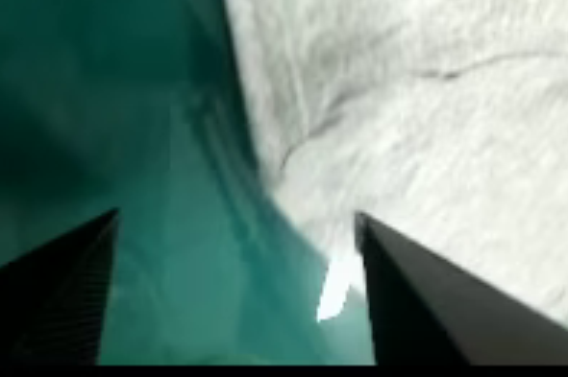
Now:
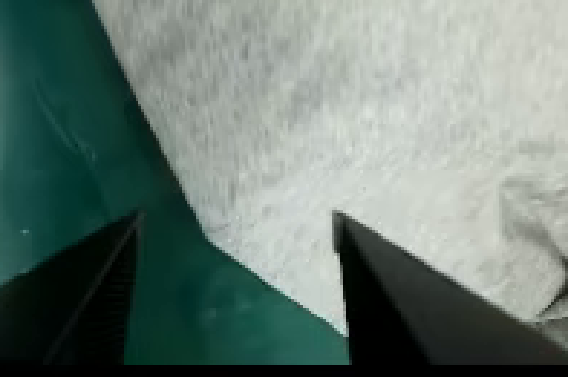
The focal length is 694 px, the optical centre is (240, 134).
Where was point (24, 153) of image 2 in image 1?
out of view
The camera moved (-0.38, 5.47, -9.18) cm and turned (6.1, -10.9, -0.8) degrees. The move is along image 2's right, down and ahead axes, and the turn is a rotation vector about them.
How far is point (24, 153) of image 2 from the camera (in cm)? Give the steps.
In image 1: out of view, so can't triangulate
Depth by eye ≈ 23.4 cm
